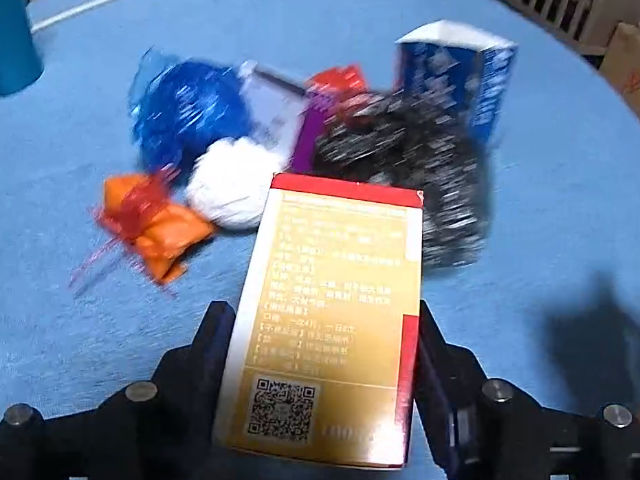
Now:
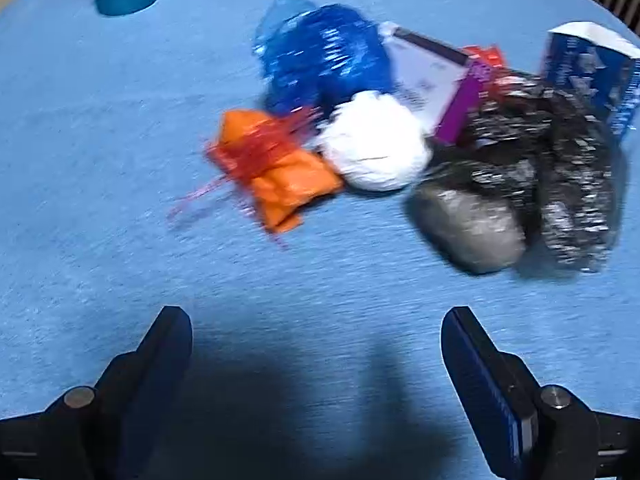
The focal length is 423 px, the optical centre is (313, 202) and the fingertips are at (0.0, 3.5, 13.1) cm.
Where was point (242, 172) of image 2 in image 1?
[127, 233]
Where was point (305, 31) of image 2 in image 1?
[163, 91]
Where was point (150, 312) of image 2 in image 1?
[72, 373]
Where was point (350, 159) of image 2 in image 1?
[215, 206]
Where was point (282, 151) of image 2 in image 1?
[155, 209]
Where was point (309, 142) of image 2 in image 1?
[179, 195]
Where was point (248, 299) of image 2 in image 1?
[150, 347]
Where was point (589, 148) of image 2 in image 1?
[446, 148]
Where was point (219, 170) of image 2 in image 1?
[109, 234]
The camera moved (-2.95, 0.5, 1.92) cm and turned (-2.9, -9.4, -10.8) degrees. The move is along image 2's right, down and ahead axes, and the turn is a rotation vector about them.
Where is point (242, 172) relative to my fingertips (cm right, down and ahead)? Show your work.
In image 1: (127, 233)
Lens distortion: too large to triangulate
Estimated depth ≈ 20.3 cm
Right of the camera = (x - centre x) × depth / focal length = (242 - 313) × 20.3 / 423 = -3.4 cm
Down from the camera = (y - centre y) × depth / focal length = (172 - 202) × 20.3 / 423 = -1.4 cm
From the fingertips = (right, down, depth) - fingertips = (-3.4, -1.4, 20.3) - (0.0, 3.5, 13.1) = (-3.4, -4.9, 7.2) cm
Would closing now pinch that exact spot? no
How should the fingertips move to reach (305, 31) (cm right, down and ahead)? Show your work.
In image 1: (163, 91)
Lens distortion: too large to triangulate
Estimated depth ≈ 20.8 cm
Right of the camera ≈ -0.4 cm
Down from the camera ≈ -8.9 cm
From the fingertips = (right, down, depth) - fingertips = (-0.4, -8.9, 20.8) - (0.0, 3.5, 13.1) = (-0.4, -12.4, 7.7) cm
Would closing now pinch that exact spot? no
